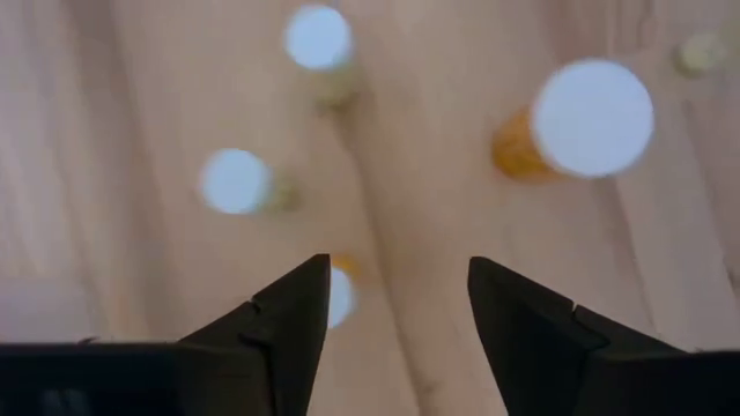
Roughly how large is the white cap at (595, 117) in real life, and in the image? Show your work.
Actual size ≈ 4.6 cm
Edges: (533, 134), (651, 102)
Size in pixels = √((651 - 533)² + (134 - 102)²) = 122 px
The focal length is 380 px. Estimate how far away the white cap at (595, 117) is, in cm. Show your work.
Distance from the camera = focal length × actual size / size in pixels = 380 × 4.6 / 122 = 14.3 cm
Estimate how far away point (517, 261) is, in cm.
22.8
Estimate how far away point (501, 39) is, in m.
0.22
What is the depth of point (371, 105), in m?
0.22
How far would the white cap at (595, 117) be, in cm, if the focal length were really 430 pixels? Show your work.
Distance from the camera = focal length × actual size / size in pixels = 430 × 4.6 / 122 = 16.2 cm
